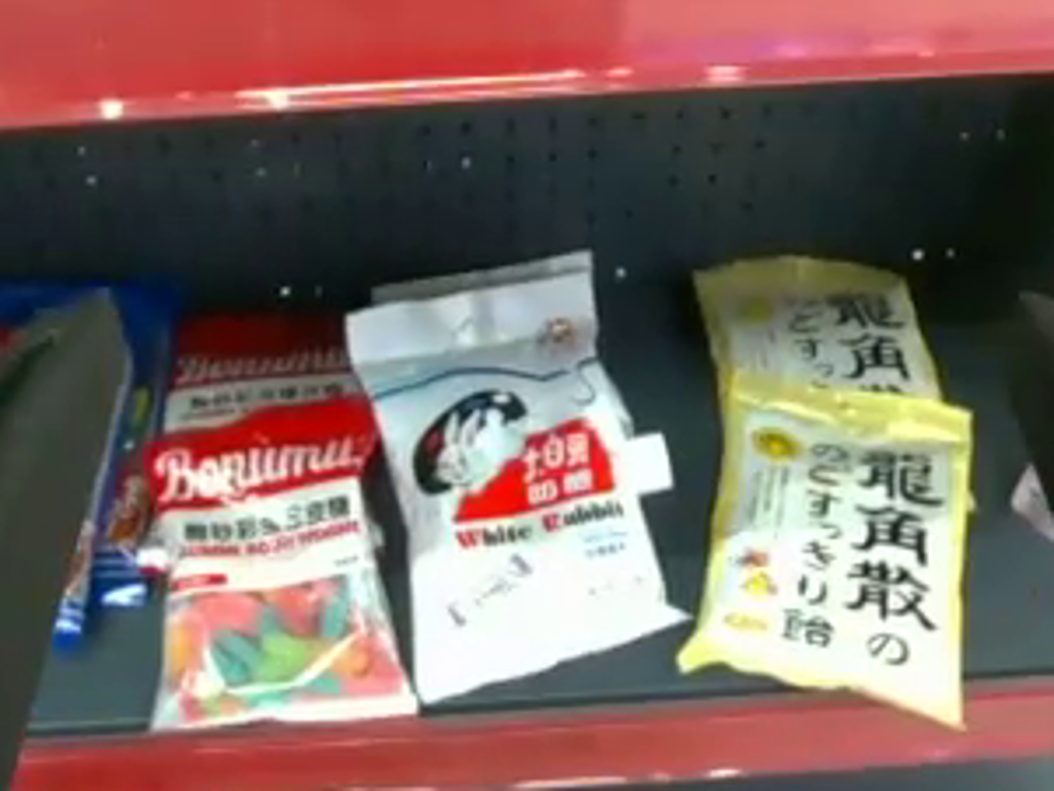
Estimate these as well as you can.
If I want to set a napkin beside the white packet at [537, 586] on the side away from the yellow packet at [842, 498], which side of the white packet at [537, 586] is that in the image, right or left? left
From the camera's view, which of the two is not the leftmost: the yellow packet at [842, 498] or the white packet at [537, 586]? the yellow packet
